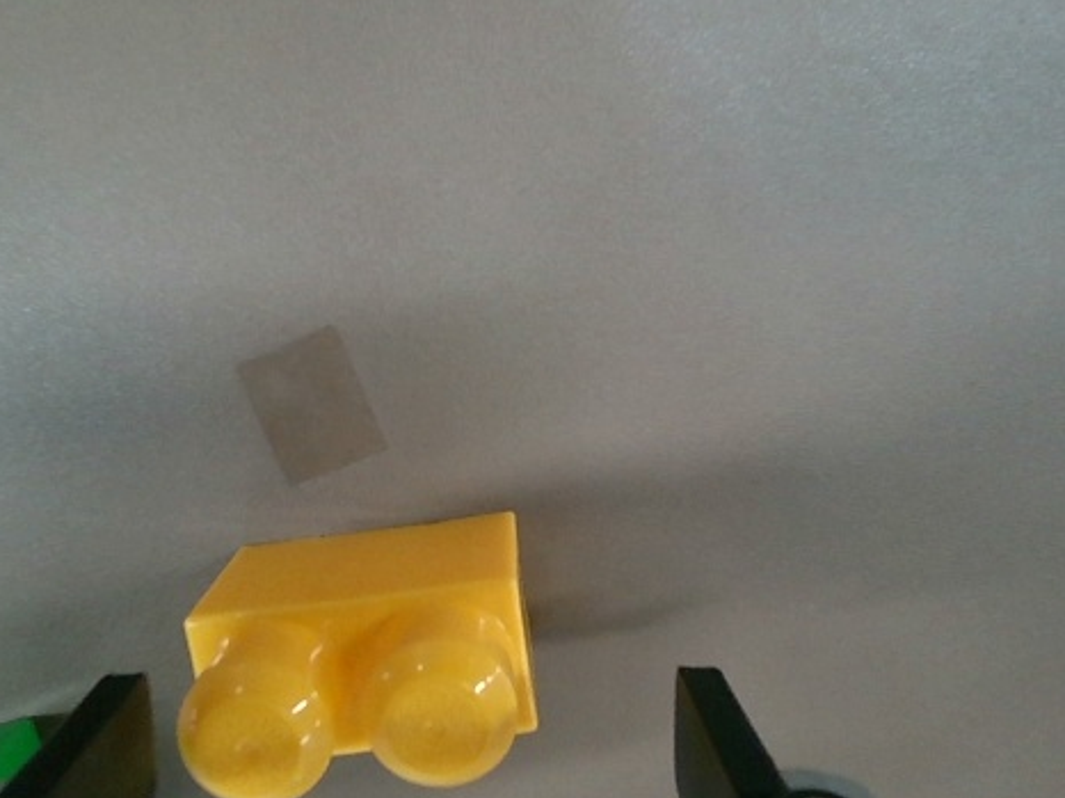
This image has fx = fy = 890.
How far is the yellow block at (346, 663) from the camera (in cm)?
15.7
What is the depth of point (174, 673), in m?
0.203
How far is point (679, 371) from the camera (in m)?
0.192
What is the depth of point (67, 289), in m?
0.190
